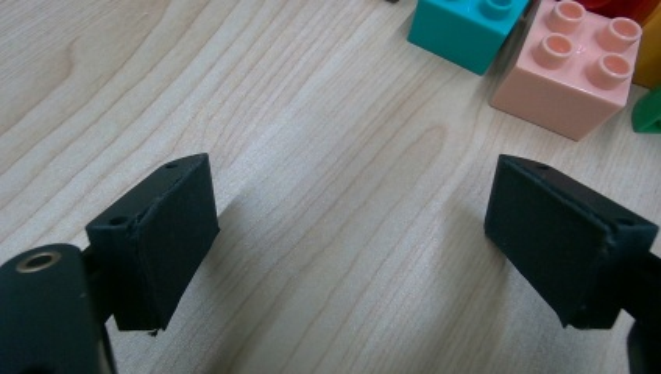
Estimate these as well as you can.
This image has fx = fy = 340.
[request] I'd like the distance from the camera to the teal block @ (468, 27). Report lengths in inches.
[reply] 4.5 in
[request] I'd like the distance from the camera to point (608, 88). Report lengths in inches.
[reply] 3.9 in
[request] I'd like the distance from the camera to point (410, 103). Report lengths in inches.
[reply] 4.7 in
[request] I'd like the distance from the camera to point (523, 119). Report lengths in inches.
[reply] 4.7 in
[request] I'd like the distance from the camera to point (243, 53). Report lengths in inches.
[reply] 5.0 in
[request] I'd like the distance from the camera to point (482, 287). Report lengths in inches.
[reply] 3.8 in
